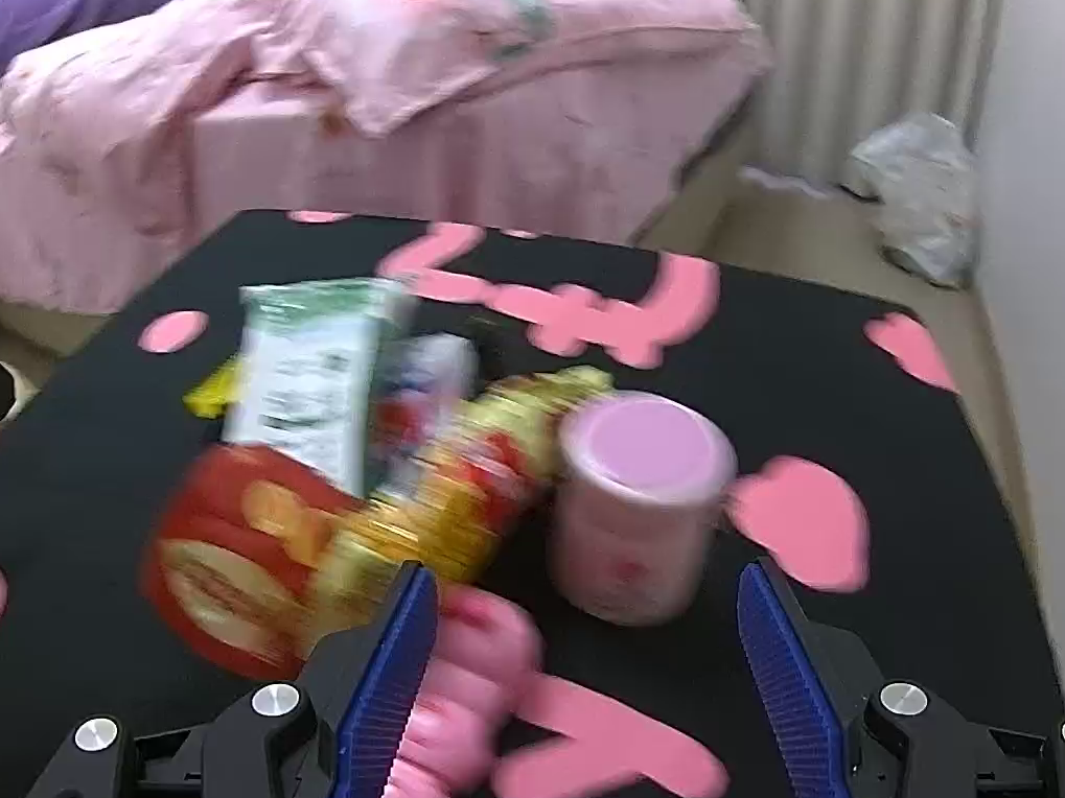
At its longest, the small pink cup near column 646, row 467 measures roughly 79 millimeters.
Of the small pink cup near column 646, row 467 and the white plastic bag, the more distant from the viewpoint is the white plastic bag.
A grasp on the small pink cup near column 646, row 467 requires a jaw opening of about 52 millimeters.
